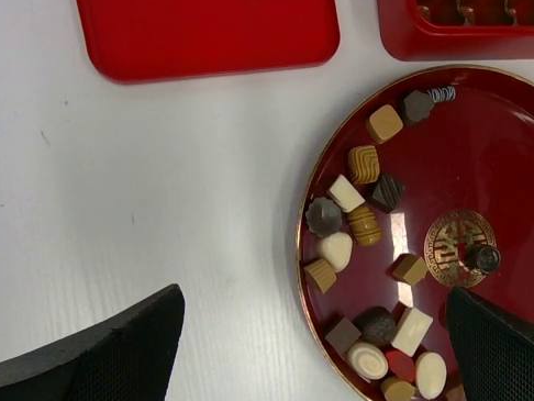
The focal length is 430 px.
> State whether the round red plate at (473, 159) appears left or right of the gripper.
right
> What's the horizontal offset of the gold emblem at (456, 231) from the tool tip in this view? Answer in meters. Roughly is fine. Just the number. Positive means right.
0.12
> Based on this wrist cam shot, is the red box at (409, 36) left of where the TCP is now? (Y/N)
N.
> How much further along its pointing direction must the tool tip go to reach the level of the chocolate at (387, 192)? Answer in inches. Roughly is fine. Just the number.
7
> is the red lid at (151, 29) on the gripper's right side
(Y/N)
N.
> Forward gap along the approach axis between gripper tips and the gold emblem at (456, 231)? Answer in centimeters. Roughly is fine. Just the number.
17
